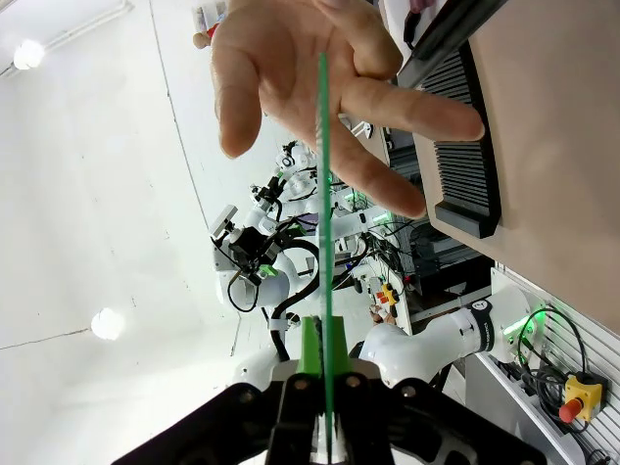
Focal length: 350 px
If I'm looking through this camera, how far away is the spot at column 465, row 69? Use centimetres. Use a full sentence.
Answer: The spot at column 465, row 69 sits 47.7 centimetres from the camera.
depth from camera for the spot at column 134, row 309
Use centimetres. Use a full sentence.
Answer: The spot at column 134, row 309 lies at roughly 505.1 centimetres from the camera.
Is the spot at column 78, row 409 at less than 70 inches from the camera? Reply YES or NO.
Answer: NO
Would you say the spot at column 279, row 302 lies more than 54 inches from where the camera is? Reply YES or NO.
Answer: NO
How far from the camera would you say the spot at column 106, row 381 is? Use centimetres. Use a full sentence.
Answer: From where the picture was taken, the spot at column 106, row 381 is about 417.7 centimetres away.
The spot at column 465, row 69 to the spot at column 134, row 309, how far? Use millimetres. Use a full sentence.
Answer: The segment joining the spot at column 465, row 69 and the spot at column 134, row 309 has a length of 5690 millimetres.
